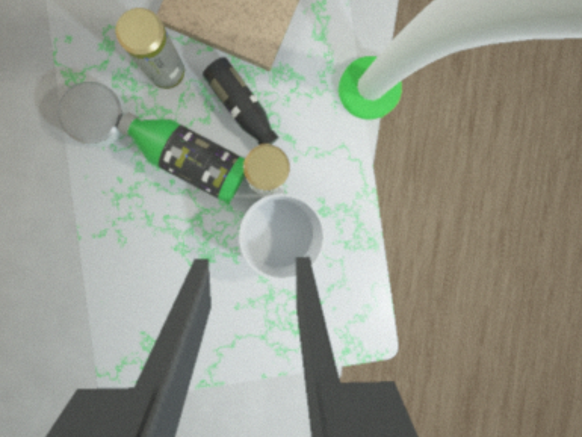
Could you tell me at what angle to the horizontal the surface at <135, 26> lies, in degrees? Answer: 0
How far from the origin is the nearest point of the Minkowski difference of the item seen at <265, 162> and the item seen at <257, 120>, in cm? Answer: 1
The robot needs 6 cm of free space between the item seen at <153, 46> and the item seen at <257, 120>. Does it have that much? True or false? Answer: false
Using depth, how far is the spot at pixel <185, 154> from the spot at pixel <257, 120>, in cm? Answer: 11
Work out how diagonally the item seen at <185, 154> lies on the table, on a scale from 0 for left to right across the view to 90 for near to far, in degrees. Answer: 28
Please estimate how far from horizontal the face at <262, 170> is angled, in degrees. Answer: 0
